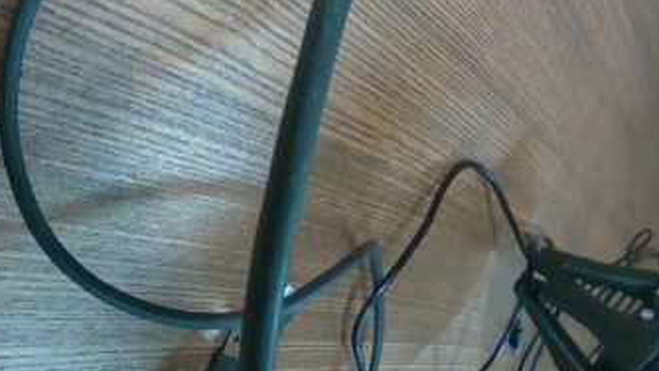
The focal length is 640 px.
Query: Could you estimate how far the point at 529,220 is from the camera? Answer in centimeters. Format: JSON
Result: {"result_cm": 42.8}
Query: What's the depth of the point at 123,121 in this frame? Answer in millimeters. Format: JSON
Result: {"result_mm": 157}
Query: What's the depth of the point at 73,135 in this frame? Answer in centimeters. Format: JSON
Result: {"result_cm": 14.7}
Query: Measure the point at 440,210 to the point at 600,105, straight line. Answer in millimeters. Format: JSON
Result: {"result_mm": 198}
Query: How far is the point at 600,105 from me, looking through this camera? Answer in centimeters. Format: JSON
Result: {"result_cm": 45.5}
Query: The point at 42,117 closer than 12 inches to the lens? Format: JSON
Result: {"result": true}
